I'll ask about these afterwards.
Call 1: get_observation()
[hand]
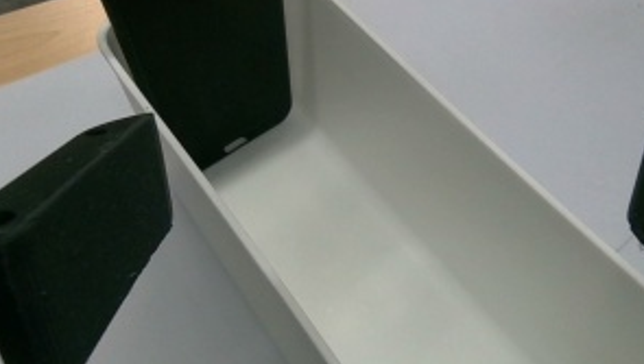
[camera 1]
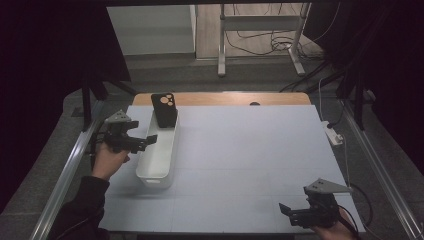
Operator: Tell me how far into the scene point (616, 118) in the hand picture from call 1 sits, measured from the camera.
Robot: Measured from the camera, point (616, 118) in the hand picture from call 1 is 303 mm away.
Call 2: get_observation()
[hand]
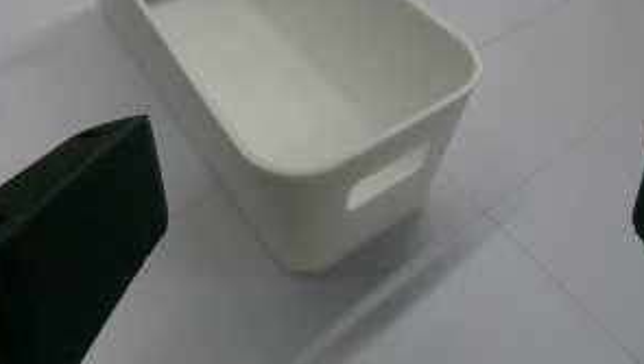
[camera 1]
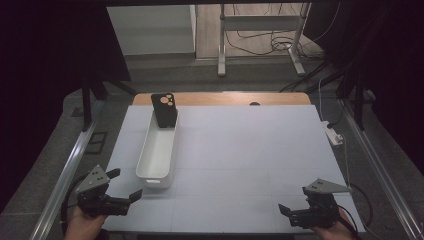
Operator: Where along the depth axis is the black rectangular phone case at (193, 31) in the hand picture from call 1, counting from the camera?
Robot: The depth of the black rectangular phone case at (193, 31) in the hand picture from call 1 is 210 mm.
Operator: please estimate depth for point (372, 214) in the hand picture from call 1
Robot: The z-distance from the camera to point (372, 214) in the hand picture from call 1 is 254 mm.
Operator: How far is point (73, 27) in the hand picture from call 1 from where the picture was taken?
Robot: The camera sees point (73, 27) in the hand picture from call 1 at a depth of 369 mm.
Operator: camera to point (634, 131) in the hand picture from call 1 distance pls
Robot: Relative to the camera, point (634, 131) in the hand picture from call 1 sits at a depth of 297 mm.
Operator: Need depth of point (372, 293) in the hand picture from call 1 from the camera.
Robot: The range from the camera to point (372, 293) in the hand picture from call 1 is 231 mm.
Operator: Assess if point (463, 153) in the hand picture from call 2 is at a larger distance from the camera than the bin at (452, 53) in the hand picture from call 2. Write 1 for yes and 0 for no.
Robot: 1
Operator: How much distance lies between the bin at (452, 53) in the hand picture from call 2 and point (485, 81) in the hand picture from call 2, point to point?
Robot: A string stretched from the bin at (452, 53) in the hand picture from call 2 to point (485, 81) in the hand picture from call 2 would measure 125 mm.
